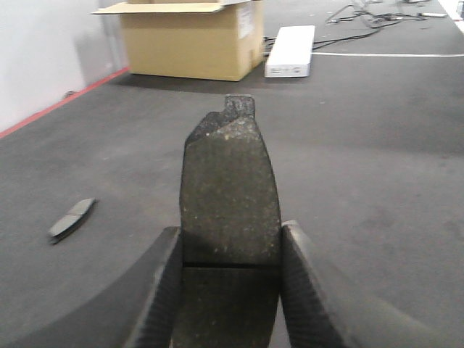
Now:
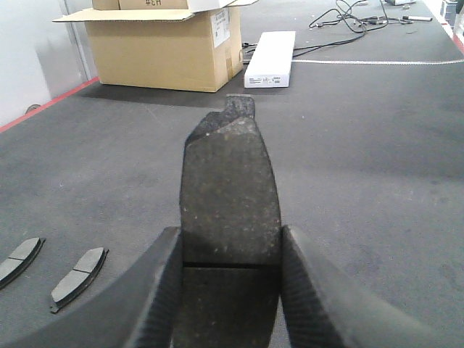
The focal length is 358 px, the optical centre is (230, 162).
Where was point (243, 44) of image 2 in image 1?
[263, 38]
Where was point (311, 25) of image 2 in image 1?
[327, 20]
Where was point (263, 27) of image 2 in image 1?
[281, 22]
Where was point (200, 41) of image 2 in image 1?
[226, 33]
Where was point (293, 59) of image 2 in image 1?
[313, 51]
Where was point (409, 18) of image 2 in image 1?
[424, 15]
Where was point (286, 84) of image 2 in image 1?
[306, 74]
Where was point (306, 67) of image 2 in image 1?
[324, 59]
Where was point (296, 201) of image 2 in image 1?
[318, 172]
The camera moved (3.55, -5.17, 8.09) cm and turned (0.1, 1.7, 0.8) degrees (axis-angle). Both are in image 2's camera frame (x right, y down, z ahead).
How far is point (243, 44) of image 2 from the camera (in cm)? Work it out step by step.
Same point in image 1: (263, 38)
Lens distortion: small
Corrected for the turn = (263, 38) rotated by (-0.1, -1.7, -0.8) degrees = (251, 39)
Parallax in x = 251 − 243 = 8 px, too small to triangulate
Depth by eye ≈ 161.0 cm
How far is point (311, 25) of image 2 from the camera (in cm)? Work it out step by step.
Same point in image 1: (327, 20)
Lens distortion: small
Corrected for the turn = (327, 20) rotated by (-0.1, -1.7, -0.8) degrees = (314, 21)
Parallax in y = 21 − 25 = -4 px, too small to triangulate
Depth by eye ≈ 185.9 cm
